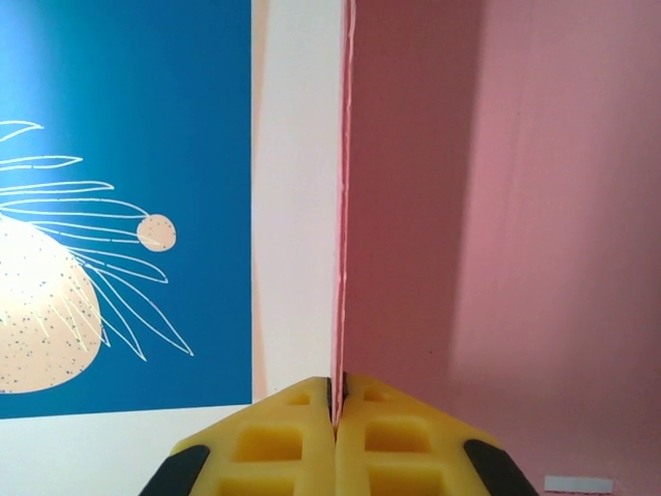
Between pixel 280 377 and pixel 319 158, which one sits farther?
pixel 280 377

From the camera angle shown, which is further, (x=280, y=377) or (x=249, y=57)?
(x=280, y=377)

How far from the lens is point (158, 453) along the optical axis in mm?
440

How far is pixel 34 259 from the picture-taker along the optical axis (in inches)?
14.74

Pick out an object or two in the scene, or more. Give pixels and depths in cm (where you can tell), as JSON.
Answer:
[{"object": "paper box", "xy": [465, 207]}, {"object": "blue wall panel", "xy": [124, 155], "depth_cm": 36.5}]

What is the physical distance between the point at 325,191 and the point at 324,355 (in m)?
0.177

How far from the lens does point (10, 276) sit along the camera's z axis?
1.229 ft

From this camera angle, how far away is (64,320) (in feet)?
1.285

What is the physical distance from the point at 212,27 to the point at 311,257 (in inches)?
8.94

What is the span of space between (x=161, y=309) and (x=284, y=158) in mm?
193

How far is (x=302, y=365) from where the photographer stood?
43.9 centimetres

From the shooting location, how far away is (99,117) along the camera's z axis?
1.163ft

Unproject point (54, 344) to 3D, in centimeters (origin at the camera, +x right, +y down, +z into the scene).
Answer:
(-27.3, 9.6, 39.6)

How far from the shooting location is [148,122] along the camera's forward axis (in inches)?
14.23

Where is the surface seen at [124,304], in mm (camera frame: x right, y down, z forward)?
(-203, 56, 396)

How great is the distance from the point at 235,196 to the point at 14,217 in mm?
198

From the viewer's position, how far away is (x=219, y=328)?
41.7cm
